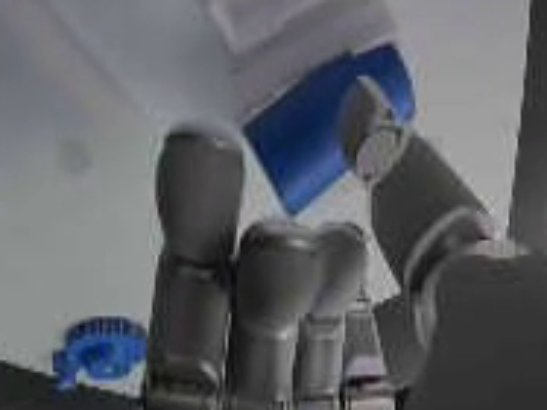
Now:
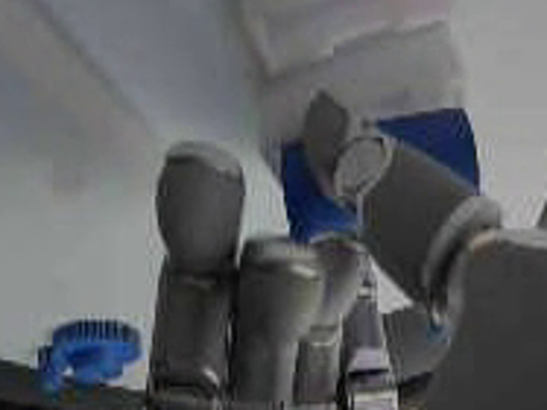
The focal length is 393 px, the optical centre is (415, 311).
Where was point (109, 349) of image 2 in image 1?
[118, 345]
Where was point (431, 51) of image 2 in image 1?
[367, 19]
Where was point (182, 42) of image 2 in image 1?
[163, 32]
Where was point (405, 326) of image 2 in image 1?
[394, 321]
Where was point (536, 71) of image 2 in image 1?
[474, 25]
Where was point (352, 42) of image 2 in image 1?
[301, 15]
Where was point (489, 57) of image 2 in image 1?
[426, 16]
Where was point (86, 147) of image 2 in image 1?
[88, 134]
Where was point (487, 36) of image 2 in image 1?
out of view
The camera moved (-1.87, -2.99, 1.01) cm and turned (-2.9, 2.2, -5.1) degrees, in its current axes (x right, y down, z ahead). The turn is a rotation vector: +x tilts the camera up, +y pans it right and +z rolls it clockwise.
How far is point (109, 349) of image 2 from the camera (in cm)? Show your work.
In image 1: (118, 345)
Lens distortion: too large to triangulate
Estimated depth ≈ 19.9 cm
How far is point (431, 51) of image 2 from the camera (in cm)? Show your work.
In image 1: (367, 19)
Lens distortion: too large to triangulate
Estimated depth ≈ 11.9 cm
